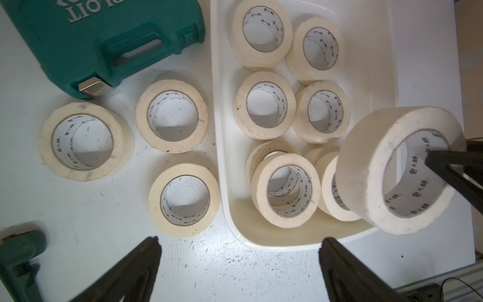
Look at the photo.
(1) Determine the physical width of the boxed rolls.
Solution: ~11.7cm
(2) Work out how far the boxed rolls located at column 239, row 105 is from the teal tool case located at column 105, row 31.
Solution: ~22.2cm
